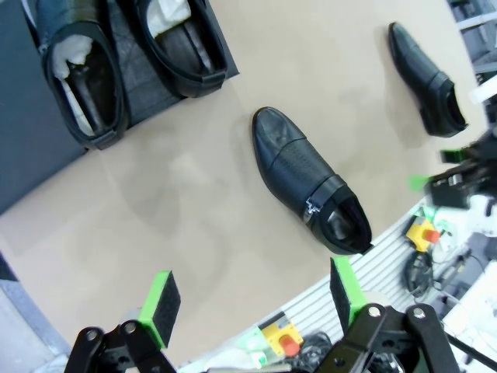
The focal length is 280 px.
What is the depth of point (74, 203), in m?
0.365
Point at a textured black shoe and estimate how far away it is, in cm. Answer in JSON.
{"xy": [296, 174], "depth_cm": 40.2}
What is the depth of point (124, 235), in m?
0.394
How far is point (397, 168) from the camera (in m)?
0.531
